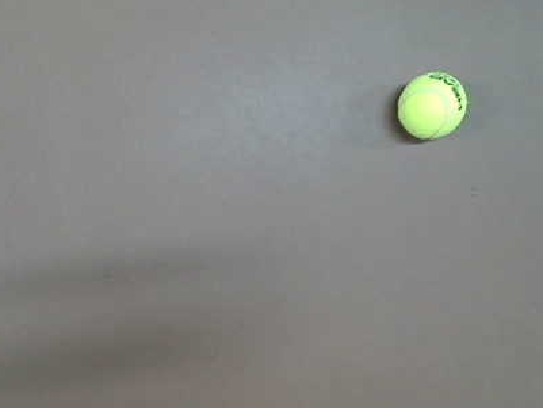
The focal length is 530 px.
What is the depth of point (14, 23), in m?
0.566
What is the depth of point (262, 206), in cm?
59.9
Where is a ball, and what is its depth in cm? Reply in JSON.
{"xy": [433, 100], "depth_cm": 51.9}
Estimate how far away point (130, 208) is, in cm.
60.2
